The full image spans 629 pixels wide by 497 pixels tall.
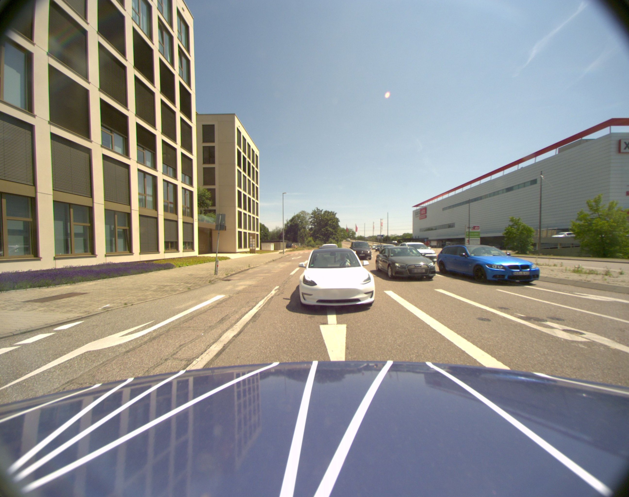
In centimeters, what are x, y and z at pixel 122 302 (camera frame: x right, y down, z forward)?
(-628, 166, 718)

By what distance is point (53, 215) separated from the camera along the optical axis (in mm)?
11654

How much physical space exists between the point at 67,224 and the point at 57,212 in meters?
2.08

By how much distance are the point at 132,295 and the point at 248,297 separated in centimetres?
435

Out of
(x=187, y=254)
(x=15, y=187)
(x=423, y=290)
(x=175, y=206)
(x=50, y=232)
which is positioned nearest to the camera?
(x=423, y=290)

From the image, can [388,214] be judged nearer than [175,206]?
No

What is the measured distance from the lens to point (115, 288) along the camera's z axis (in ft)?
29.7

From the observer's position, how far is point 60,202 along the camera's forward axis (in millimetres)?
11939

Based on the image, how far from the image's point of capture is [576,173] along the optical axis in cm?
5798

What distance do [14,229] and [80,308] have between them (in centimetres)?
896

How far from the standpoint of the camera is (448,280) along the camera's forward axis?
9682 millimetres

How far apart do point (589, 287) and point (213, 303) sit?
12.1 meters

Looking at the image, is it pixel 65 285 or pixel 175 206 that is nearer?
pixel 65 285

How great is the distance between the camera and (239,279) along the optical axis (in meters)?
11.9

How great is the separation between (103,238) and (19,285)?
765cm

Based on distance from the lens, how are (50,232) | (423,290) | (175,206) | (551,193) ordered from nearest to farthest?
1. (423,290)
2. (50,232)
3. (175,206)
4. (551,193)

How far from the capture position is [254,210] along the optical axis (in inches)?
1861

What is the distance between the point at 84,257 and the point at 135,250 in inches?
132

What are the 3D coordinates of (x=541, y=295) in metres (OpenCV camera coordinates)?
(6.83, 1.34, 6.70)

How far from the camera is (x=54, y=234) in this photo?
1169cm

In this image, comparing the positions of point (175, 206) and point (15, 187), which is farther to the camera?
point (175, 206)

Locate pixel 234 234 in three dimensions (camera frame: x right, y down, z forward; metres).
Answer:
(-13.51, -2.79, 36.82)

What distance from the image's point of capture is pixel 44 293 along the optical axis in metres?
7.90
